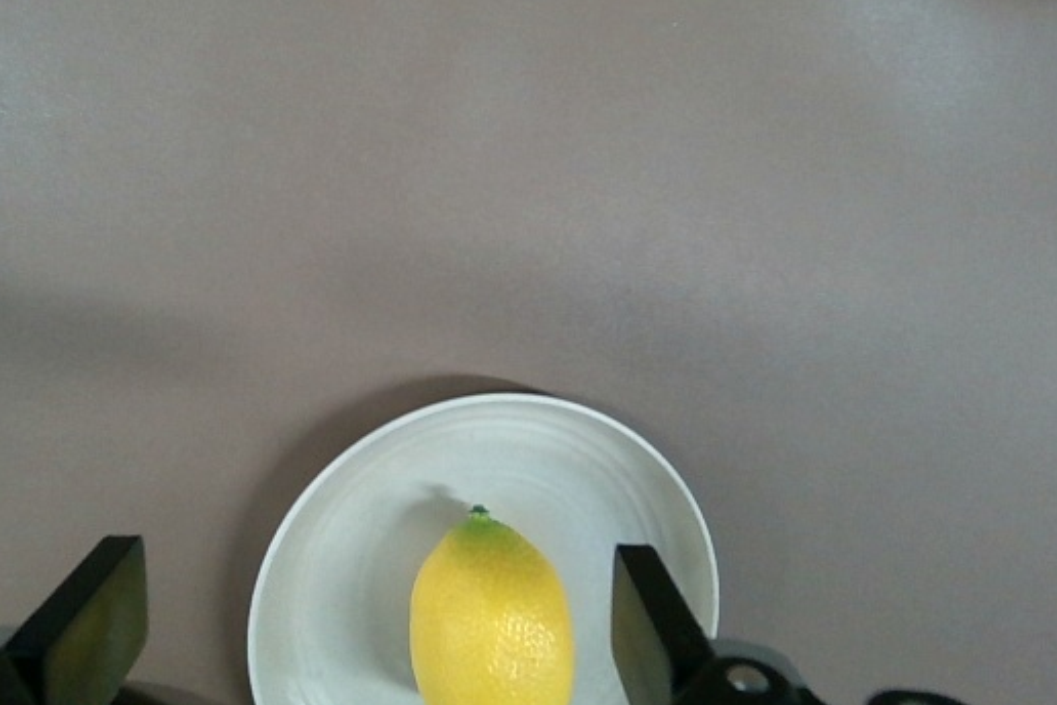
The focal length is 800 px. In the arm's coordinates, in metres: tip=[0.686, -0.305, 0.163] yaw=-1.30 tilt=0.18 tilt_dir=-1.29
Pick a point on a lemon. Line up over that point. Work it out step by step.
Lemon: pixel (490, 634)
Spot straight below the gripper: (335, 400)
Offset right in the picture ~ 0.049 m
Offset up in the picture ~ -0.072 m
Picture right, in the arm's axes = (cos(yaw), sin(yaw)) = (cos(-1.30), sin(-1.30)) = (0.267, -0.964)
Picture up, in the arm's axes = (-sin(yaw), cos(yaw)) = (0.964, 0.267)
Move = offset right * picture right + offset up * picture up = 0.049 * (0.267, -0.964) + (-0.072) * (0.964, 0.267) = (-0.056, -0.066) m
Goal = tip + move = (0.686, -0.305) + (-0.056, -0.066) = (0.630, -0.371) m
Length of the move = sqrt((-0.056)**2 + (-0.066)**2) = 0.087 m
Lined up to begin with (within 0.02 m)? 0.087 >= 0.02, so no
